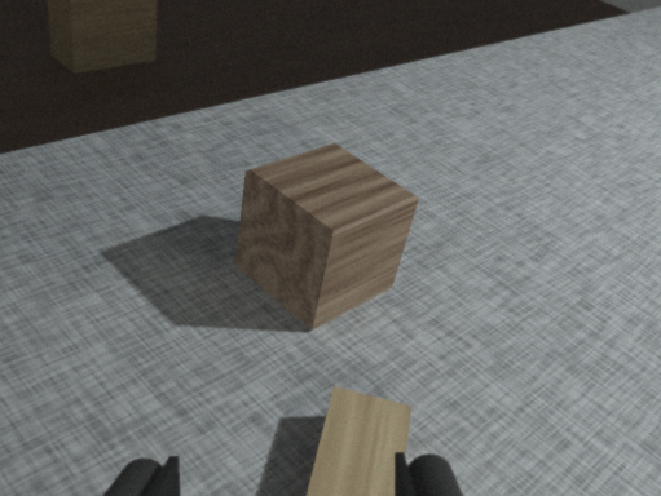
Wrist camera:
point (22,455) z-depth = 23.9 centimetres
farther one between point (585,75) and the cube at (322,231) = Point (585,75)
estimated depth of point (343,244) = 29.1 centimetres
